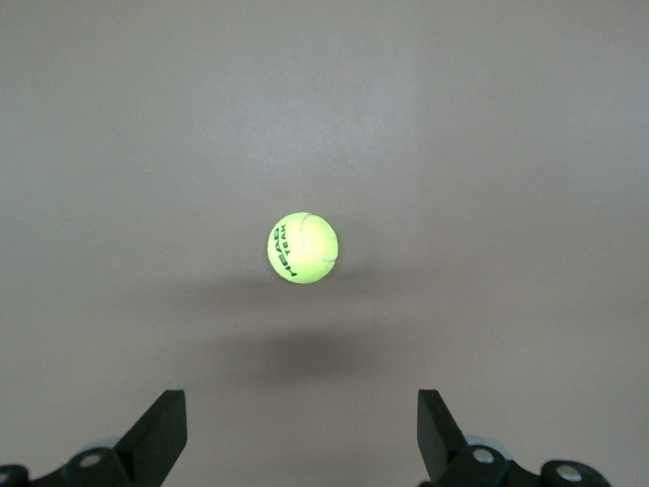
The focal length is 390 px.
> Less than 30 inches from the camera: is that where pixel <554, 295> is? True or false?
True.
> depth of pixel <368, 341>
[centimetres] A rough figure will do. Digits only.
41
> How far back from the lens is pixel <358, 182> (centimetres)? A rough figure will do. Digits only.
39
